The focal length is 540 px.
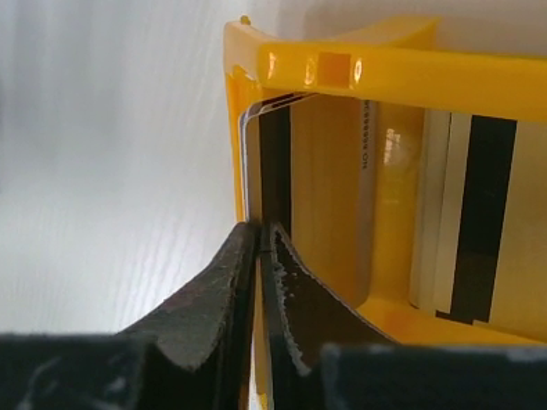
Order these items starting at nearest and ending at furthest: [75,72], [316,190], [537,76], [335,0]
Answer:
[537,76], [316,190], [335,0], [75,72]

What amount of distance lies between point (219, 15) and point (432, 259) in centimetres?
11.8

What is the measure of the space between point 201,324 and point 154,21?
16.7 centimetres

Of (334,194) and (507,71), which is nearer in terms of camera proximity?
(507,71)

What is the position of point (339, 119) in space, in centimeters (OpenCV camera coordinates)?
(1.9, -2.5, 15.5)

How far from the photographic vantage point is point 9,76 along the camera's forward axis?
0.878ft

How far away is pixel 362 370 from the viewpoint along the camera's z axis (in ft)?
0.11

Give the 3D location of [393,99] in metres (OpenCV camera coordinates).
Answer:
(0.022, -0.020, 0.099)

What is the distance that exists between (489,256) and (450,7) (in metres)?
0.08

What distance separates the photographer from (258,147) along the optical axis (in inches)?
5.03

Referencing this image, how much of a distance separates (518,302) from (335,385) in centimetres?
16.8

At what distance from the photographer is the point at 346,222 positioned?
0.17 meters

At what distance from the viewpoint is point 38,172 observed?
0.939 ft

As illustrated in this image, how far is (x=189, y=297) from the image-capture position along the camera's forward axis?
0.09 meters

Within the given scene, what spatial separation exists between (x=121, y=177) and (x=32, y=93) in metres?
0.06

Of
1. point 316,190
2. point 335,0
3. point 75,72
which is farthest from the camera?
point 75,72

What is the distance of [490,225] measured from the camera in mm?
175

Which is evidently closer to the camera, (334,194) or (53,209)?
(334,194)

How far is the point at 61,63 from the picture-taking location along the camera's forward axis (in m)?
0.25

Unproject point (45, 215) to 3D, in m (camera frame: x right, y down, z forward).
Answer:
(-0.125, 0.005, 0.297)

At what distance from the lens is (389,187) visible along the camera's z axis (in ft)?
0.61

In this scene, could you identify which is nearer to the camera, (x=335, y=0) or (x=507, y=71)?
(x=507, y=71)

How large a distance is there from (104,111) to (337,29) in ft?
0.39
